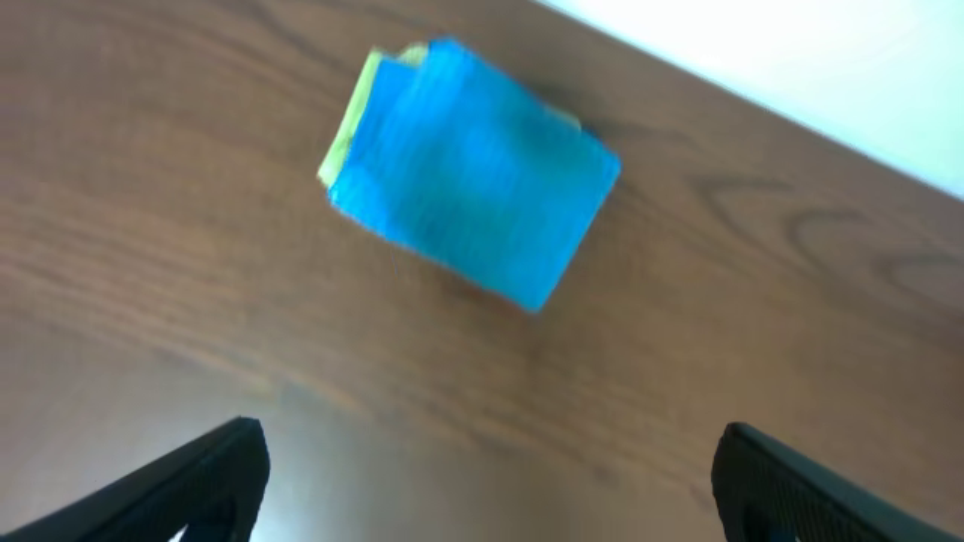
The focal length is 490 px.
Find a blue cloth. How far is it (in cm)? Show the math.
Position in the image: (476, 178)
Opposite edges: (367, 109), (584, 233)
Apparent size = sqrt((584 - 367)**2 + (233 - 109)**2) = 250 px
True size ~ 15.9 cm
Depth = focal length * true size / apparent size = 490 * 15.9 / 250 = 31.2 cm
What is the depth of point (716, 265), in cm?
40.2
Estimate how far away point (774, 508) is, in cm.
7.6
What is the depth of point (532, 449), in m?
0.34
